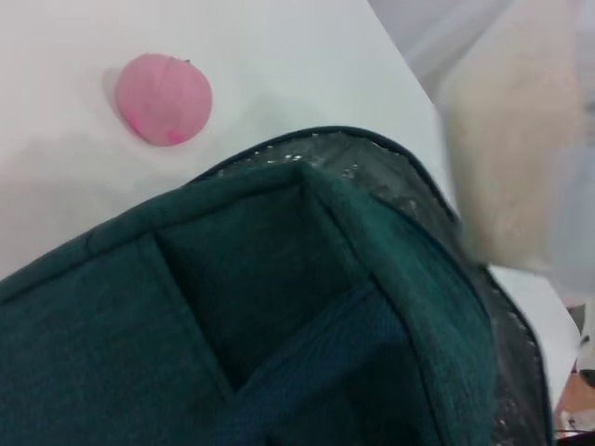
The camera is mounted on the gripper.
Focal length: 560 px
**is the camera less than 20 cm away from the peach at (165,98)
True or false?**
False

**Estimate depth: the spot at (177,85). No need to be exact.**
The spot at (177,85) appears at a camera distance of 40 cm.

**Find which of the spot at (245,124) and the spot at (105,172) lies farther from the camera.**
Of the spot at (245,124) and the spot at (105,172), the one farther from the camera is the spot at (245,124).

**From this vantage point, how far off is the spot at (251,116)? No need to be exact.**
The spot at (251,116) is at a depth of 50 cm.

**Between the spot at (146,29) and the spot at (306,74), which is further from where the shot was taken?**
Of the spot at (306,74) and the spot at (146,29), the one sitting further away is the spot at (306,74).

**What's the range from the camera to the spot at (303,15)? No need to be exact.**
The spot at (303,15) sits 65 cm from the camera.

